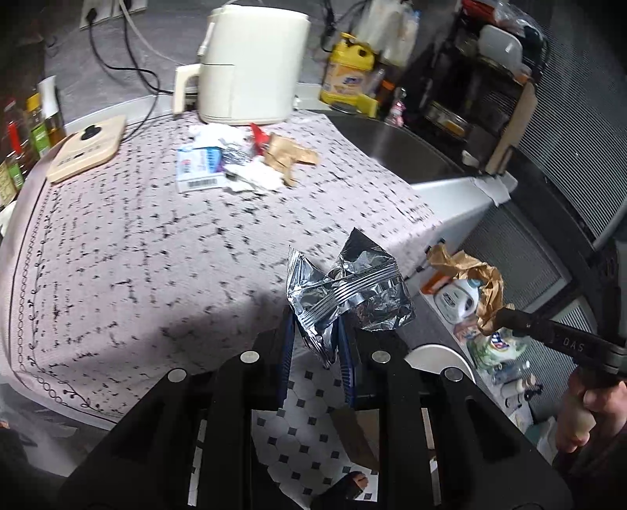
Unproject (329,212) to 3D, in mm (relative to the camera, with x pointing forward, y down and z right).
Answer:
(302, -49, 20)

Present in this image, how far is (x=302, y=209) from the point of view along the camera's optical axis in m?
0.295

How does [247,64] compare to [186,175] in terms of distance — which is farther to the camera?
[247,64]

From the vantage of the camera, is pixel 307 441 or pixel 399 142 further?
pixel 307 441

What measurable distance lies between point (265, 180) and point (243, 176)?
0.032 m

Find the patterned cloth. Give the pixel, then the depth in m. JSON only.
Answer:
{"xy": [156, 251], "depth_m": 0.211}

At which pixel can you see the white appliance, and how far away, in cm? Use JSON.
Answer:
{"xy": [250, 63], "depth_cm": 31.8}

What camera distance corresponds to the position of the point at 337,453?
77.1cm

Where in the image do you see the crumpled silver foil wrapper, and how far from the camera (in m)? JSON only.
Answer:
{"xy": [345, 294], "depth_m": 0.123}

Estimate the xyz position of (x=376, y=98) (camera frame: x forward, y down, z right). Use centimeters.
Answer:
(72.8, -55.5, 23.0)

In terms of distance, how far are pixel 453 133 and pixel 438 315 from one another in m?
0.723

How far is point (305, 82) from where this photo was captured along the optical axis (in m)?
0.620

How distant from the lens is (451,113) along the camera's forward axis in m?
0.530

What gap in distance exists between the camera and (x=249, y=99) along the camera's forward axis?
1.235ft

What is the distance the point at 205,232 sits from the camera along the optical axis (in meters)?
0.240

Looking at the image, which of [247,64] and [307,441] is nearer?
[247,64]

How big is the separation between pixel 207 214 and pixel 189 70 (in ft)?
1.155

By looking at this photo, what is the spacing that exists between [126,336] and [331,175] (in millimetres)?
341

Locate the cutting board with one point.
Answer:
(88, 147)

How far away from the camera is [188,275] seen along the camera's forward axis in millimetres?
204

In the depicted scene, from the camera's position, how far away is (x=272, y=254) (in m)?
0.242
